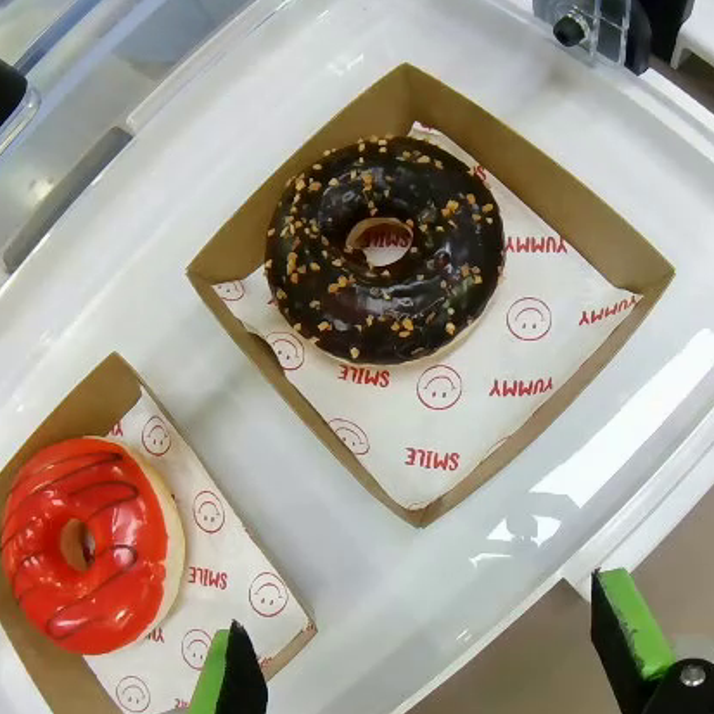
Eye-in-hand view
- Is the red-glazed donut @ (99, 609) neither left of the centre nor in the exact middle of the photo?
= no
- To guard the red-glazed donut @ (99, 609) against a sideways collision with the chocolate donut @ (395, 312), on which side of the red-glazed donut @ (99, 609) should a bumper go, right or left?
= right
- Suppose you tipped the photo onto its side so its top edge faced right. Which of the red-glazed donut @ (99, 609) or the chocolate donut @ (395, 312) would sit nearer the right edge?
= the chocolate donut
